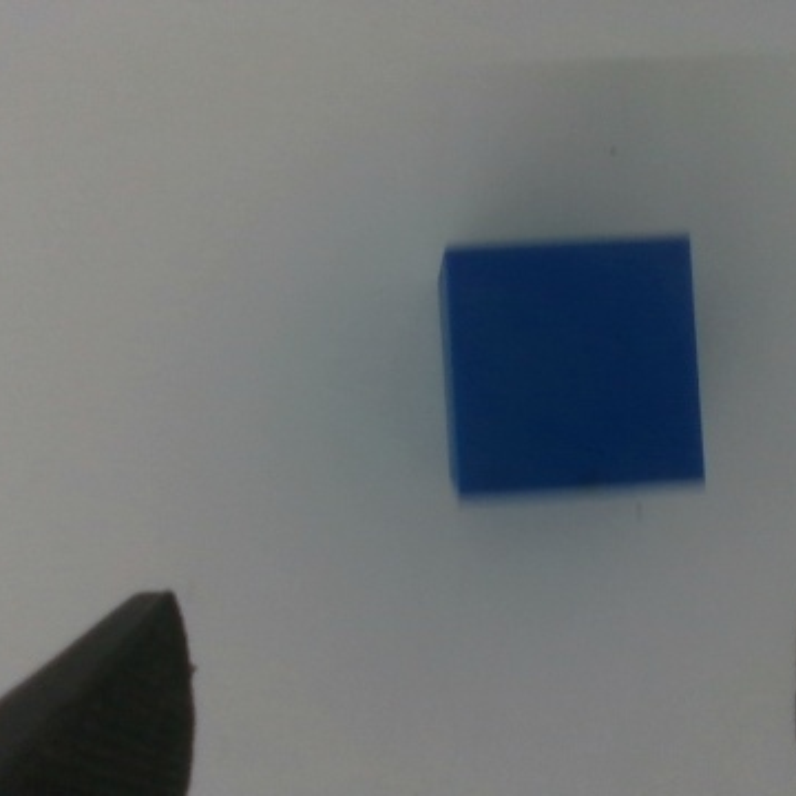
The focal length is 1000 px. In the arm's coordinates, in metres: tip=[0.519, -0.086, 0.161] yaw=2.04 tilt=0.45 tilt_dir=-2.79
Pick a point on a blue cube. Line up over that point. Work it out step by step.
Blue cube: pixel (571, 363)
Spot straight below the gripper: (467, 550)
Error right in the picture ≈ 0.020 m
Error up in the picture ≈ 0.041 m
Picture right, in the arm's axes = (cos(yaw), sin(yaw)) = (cos(2.04), sin(2.04)) = (-0.452, 0.892)
Picture up, in the arm's axes = (-sin(yaw), cos(yaw)) = (-0.892, -0.452)
Move = error right × picture right + error up × picture up = 0.020 × (-0.452, 0.892) + 0.041 × (-0.892, -0.452) = (-0.046, -0.001) m
Target = tip + move = (0.519, -0.086) + (-0.046, -0.001) = (0.473, -0.087) m
Length of the move = √((-0.046)² + (-0.001)²) = 0.046 m
Lined up already (within 0.02 m)? 0.046 ≥ 0.02, so no
